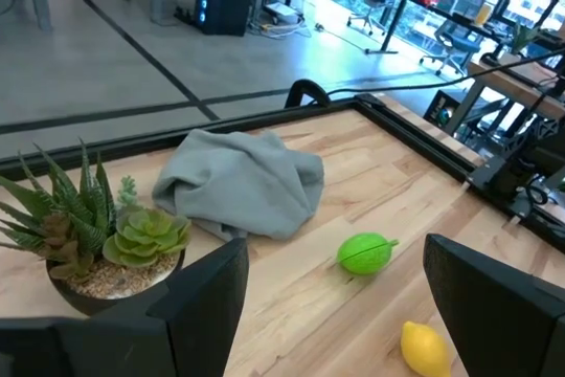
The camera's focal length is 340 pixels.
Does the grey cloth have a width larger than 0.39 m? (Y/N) N
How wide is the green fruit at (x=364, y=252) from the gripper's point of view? 0.058 m
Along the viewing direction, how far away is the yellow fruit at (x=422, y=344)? 0.332 m
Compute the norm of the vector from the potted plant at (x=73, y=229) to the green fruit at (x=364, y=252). 0.289 m
